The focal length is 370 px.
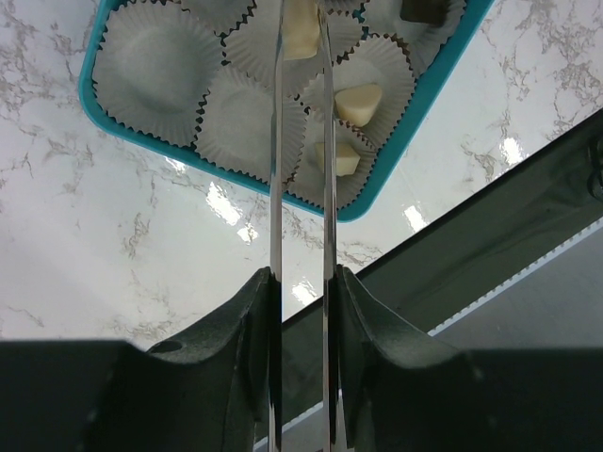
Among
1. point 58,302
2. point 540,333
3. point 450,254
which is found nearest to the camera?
point 58,302

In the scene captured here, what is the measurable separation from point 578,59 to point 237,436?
378 millimetres

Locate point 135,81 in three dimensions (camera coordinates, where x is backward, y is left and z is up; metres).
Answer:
(-0.222, 0.104, 0.089)

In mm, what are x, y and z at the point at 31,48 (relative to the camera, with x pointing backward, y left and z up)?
(-216, 163, 106)

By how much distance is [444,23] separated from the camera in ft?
0.796

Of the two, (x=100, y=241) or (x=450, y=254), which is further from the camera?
(x=450, y=254)

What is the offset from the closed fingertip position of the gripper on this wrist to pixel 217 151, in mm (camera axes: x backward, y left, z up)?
(-96, 58, 69)

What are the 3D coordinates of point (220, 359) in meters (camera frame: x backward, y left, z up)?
(-0.061, 0.014, -0.022)

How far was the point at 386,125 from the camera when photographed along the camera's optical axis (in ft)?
0.849

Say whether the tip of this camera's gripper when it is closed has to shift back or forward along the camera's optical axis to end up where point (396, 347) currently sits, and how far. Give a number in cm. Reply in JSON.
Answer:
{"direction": "back", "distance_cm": 7.9}

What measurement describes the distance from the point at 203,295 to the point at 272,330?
0.685 ft

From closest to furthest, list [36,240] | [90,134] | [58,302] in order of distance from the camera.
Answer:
[90,134] → [36,240] → [58,302]

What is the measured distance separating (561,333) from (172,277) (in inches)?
18.76

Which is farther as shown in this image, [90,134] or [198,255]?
[198,255]

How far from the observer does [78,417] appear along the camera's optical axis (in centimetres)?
3.1

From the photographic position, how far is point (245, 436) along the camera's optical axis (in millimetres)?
82

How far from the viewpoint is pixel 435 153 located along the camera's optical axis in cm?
31.2

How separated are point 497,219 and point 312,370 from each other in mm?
243

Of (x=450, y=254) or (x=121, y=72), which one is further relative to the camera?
(x=450, y=254)

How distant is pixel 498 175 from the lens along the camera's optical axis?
1.111 feet

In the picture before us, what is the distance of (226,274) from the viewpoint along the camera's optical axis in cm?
31.8

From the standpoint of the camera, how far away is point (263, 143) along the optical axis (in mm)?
267

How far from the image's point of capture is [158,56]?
0.218 m

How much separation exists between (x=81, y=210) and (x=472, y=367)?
29.3 centimetres

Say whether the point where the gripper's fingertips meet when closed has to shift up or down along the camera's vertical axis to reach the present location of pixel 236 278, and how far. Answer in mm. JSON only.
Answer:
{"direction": "down", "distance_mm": 26}

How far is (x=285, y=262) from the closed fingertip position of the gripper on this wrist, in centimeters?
17.9

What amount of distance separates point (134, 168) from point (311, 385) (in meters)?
0.286
